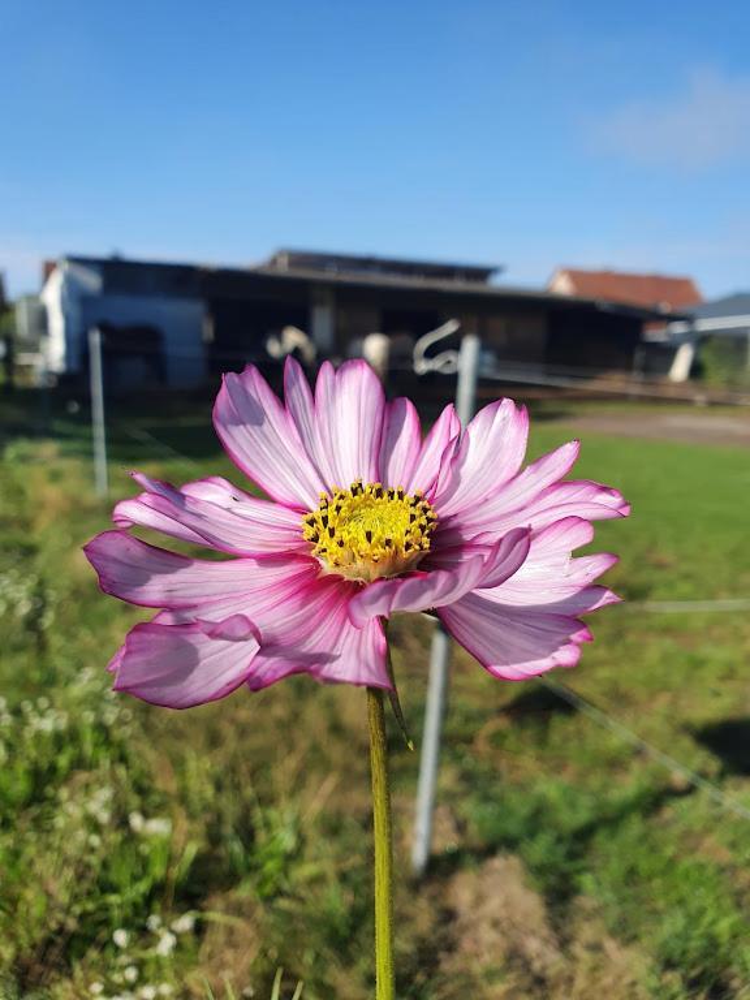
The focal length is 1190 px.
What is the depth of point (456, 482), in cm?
138.5
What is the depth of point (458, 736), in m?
3.506
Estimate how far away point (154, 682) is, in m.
1.196
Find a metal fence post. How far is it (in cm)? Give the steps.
Position in the image: (439, 650)
Endpoints: (419, 876), (470, 333)
Apparent span = sqrt((470 - 419)**2 + (876 - 333)**2) = 545 px
True span ~ 130.0 cm
Distance from the camera = focal length * true span / apparent span = 1190 * 130.0 / 545 = 283.9 cm
